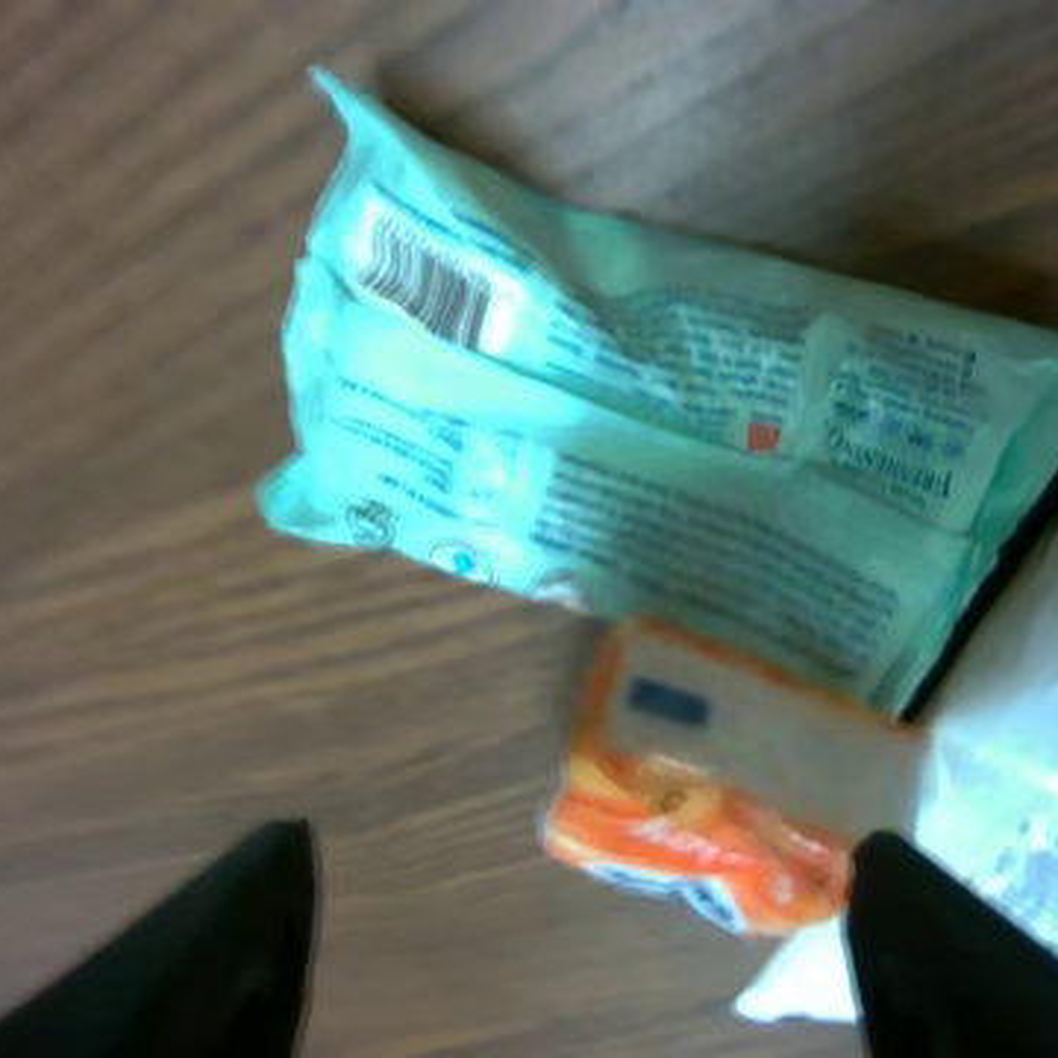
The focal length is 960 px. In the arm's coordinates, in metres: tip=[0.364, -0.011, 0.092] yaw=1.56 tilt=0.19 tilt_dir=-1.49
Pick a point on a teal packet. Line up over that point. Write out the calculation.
Teal packet: pixel (636, 421)
Going straight down, the gripper lands at: (667, 556)
Error right in the image ≈ -0.005 m
Error up in the image ≈ 0.023 m
Image right, in the arm's axes = (cos(yaw), sin(yaw)) = (cos(1.56), sin(1.56)) = (0.011, 1.000)
Image up, in the arm's axes = (-sin(yaw), cos(yaw)) = (-1.000, 0.011)
Move = error right × image right + error up × image up = -0.005 × (0.011, 1.000) + 0.023 × (-1.000, 0.011) = (-0.023, -0.005) m
New position = tip + move = (0.364, -0.011) + (-0.023, -0.005) = (0.341, -0.016) m
Distance to move = √((-0.023)² + (-0.005)²) = 0.024 m
Lined up before moving (within 0.02 m)? 0.024 ≥ 0.02, so no
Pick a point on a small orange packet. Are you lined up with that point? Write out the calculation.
Small orange packet: pixel (733, 774)
Going straight down, the gripper lands at: (667, 556)
Error right in the image ≈ 0.014 m
Error up in the image ≈ -0.030 m
Image right, in the arm's axes = (cos(yaw), sin(yaw)) = (cos(1.56), sin(1.56)) = (0.011, 1.000)
Image up, in the arm's axes = (-sin(yaw), cos(yaw)) = (-1.000, 0.011)
Move = error right × image right + error up × image up = 0.014 × (0.011, 1.000) + (-0.030) × (-1.000, 0.011) = (0.030, 0.014) m
New position = tip + move = (0.364, -0.011) + (0.030, 0.014) = (0.394, 0.003) m
Distance to move = √(0.030² + 0.014²) = 0.033 m
Lined up (within 0.02 m)? 0.033 ≥ 0.02, so no
